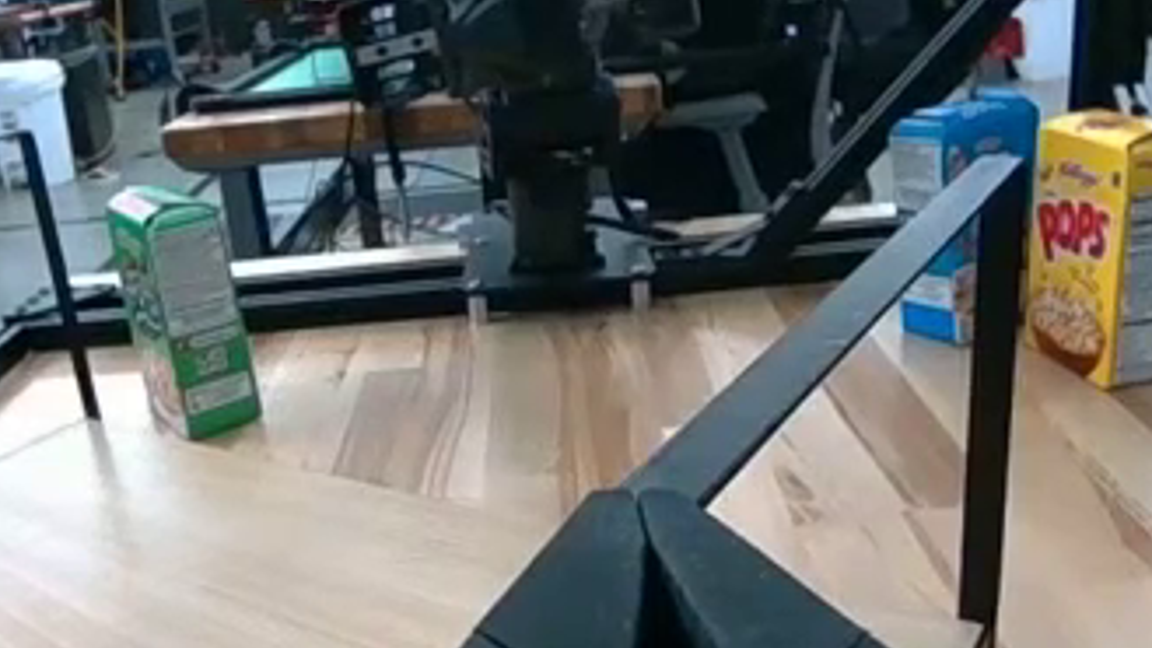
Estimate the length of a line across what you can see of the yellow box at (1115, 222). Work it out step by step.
Actual size ≈ 13.3 cm
Edges: (1101, 387), (1124, 118)
Size in the image = sqrt((1124 - 1101)^2 + (387 - 118)^2) = 270 px
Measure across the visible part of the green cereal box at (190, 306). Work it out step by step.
Actual size ≈ 5.3 cm
Edges: (132, 321), (231, 297)
Size in the image = sqrt((231 - 132)^2 + (321 - 297)^2) = 102 px
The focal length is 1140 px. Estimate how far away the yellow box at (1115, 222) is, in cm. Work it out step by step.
Depth = focal length * actual size / size in the image = 1140 * 13.3 / 270 = 56.2 cm
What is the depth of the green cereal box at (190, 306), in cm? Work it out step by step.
Depth = focal length * actual size / size in the image = 1140 * 5.3 / 102 = 59.2 cm
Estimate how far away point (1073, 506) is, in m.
0.47
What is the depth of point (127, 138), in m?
5.06
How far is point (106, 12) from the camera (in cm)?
491.7
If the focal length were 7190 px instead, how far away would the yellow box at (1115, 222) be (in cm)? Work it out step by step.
Depth = focal length * actual size / size in the image = 7190 * 13.3 / 270 = 354.2 cm
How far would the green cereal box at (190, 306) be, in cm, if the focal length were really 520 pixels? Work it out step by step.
Depth = focal length * actual size / size in the image = 520 * 5.3 / 102 = 27.0 cm
